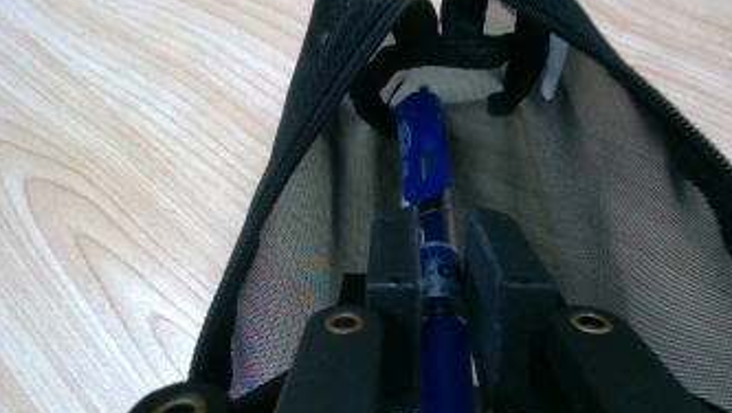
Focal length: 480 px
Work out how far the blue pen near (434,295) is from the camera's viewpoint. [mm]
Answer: That's 99 mm.
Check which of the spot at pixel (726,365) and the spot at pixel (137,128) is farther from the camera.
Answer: I'd go with the spot at pixel (137,128).
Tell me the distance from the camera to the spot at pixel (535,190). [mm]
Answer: Around 161 mm.
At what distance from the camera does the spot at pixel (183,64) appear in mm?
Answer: 213 mm.
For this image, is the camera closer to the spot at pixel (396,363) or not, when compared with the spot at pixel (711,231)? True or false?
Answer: true
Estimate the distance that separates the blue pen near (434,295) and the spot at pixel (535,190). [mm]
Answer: The distance is about 79 mm.
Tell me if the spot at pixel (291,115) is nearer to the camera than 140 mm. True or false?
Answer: true
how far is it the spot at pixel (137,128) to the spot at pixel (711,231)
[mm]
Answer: Estimated: 215 mm.
